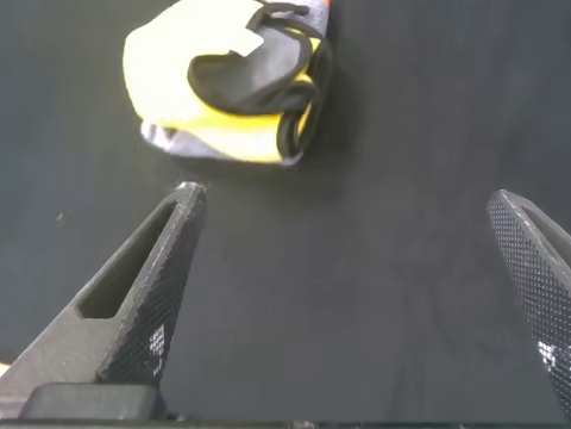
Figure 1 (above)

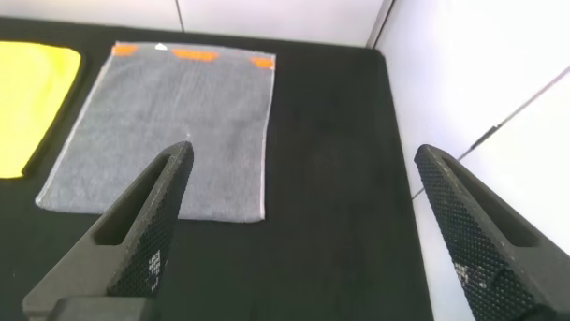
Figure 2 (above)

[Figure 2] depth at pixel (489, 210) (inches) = 3.6
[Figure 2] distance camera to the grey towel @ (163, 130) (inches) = 20.0
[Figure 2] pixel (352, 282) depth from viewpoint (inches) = 16.5
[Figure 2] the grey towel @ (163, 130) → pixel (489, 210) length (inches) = 19.7
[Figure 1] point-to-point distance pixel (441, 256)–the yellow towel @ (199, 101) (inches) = 9.7
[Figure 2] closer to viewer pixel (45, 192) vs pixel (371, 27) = pixel (45, 192)
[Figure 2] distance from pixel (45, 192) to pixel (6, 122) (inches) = 6.6
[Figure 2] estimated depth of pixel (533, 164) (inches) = 11.0
